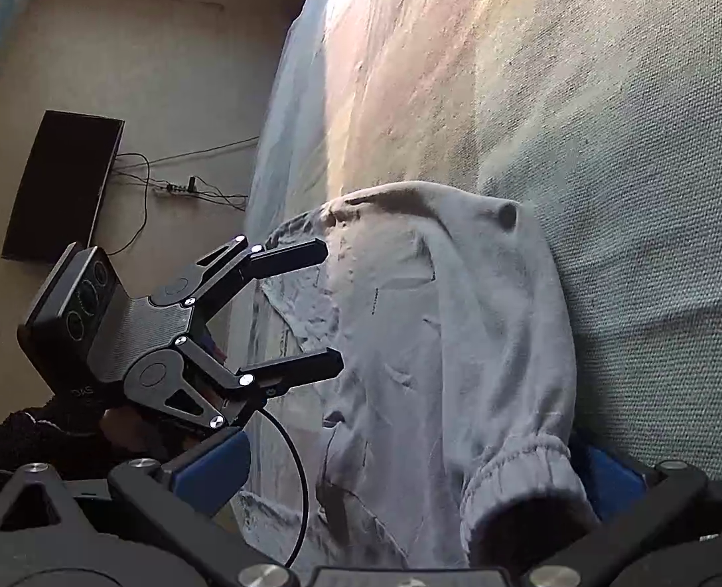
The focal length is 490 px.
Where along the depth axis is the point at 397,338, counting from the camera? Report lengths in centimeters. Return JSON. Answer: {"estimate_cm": 28.0}
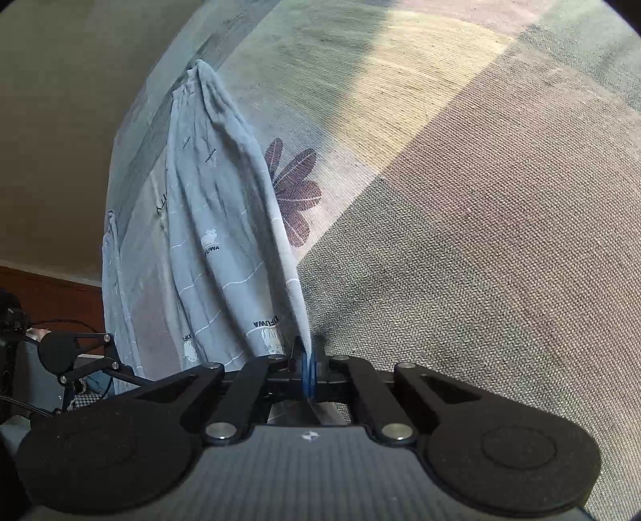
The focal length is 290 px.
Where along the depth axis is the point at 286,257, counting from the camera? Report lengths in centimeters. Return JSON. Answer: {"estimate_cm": 16.1}
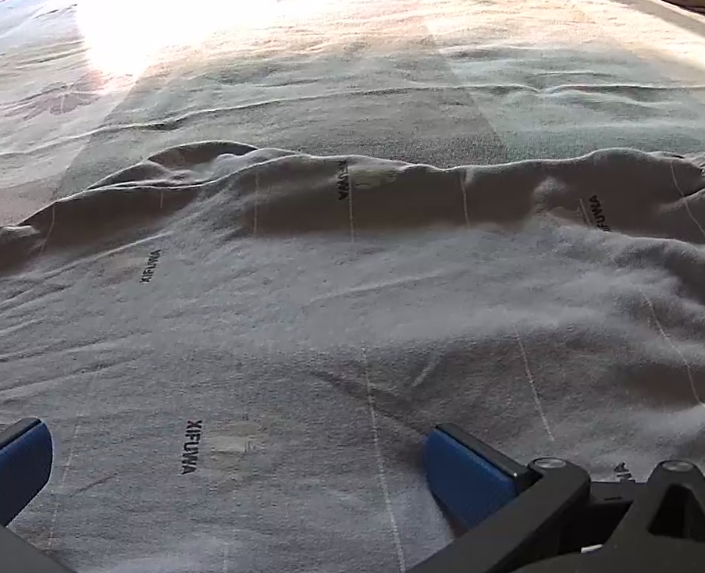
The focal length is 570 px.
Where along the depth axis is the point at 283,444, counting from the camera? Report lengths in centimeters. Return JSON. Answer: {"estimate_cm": 15.6}
